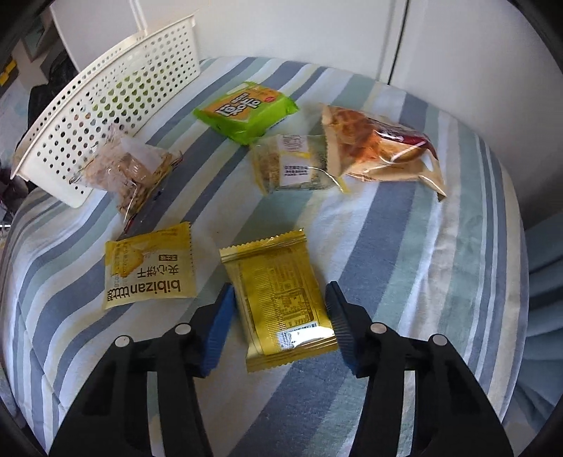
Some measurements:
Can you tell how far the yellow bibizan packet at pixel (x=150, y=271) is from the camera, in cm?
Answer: Roughly 11.9cm from the viewpoint.
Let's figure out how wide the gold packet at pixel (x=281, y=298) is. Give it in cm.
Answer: 4.6cm wide.
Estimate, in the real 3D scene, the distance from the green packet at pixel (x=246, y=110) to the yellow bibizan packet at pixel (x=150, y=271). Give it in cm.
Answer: Close to 13.9cm.
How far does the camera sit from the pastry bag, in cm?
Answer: Maybe 12.9cm.
